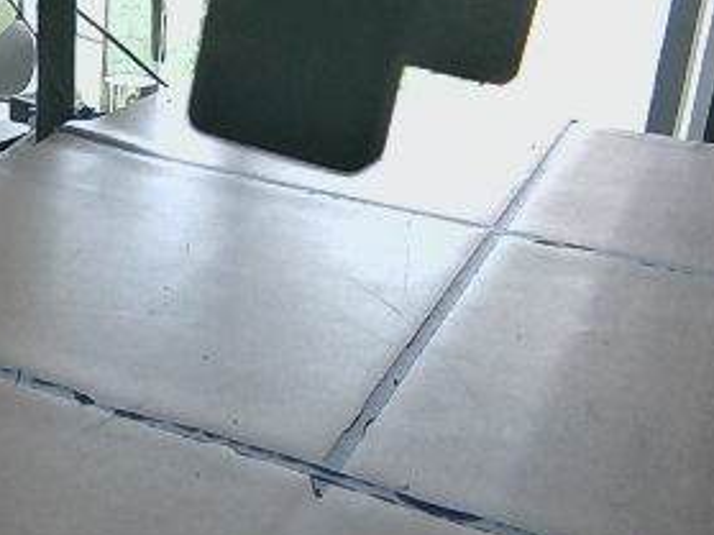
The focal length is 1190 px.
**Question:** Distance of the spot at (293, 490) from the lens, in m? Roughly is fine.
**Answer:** approx. 0.57 metres

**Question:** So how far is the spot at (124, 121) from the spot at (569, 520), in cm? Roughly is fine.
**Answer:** approx. 67 centimetres

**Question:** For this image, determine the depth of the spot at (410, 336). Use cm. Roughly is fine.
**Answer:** approx. 74 centimetres

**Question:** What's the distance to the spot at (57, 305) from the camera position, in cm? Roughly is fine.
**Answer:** approx. 72 centimetres

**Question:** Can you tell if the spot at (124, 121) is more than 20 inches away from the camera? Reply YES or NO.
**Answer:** YES

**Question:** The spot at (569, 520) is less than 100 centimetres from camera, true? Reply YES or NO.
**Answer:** YES

